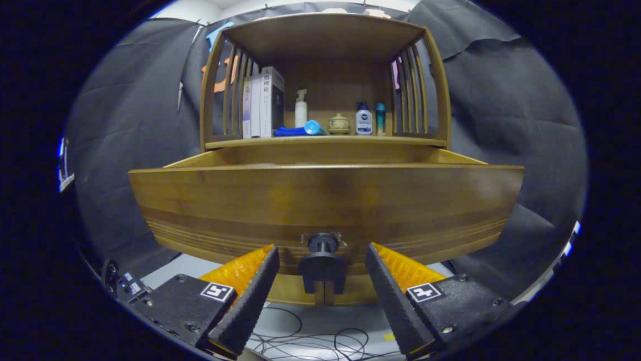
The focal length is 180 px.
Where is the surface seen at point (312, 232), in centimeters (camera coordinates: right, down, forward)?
(-0.7, 5.0, 14.6)

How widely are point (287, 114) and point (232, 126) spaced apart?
23.9 centimetres

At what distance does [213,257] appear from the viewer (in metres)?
0.164

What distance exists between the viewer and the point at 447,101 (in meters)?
0.273

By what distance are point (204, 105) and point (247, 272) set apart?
385 millimetres

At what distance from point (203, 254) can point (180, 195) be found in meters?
0.091

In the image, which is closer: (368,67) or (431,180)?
(431,180)

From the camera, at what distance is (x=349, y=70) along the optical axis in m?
0.554

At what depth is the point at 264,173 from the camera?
0.420 feet

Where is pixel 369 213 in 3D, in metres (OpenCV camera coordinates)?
(0.040, 0.031, 0.139)

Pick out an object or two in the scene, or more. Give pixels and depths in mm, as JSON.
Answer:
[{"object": "small ceramic pot", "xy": [338, 123], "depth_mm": 560}, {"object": "white lotion bottle", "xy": [363, 119], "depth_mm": 589}, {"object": "white spray bottle", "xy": [301, 108], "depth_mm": 575}, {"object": "wooden drawer", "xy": [321, 197], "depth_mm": 134}]

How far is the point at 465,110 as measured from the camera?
0.620 m

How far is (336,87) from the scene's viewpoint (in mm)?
583

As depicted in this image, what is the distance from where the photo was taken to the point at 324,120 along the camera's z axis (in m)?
0.628

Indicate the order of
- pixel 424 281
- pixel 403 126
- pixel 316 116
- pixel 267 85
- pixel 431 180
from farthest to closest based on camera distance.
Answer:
pixel 316 116 > pixel 403 126 > pixel 267 85 > pixel 431 180 > pixel 424 281

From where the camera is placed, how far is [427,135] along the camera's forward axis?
37.5 centimetres

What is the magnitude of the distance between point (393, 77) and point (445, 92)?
0.344 meters

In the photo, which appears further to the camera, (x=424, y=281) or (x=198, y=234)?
(x=198, y=234)
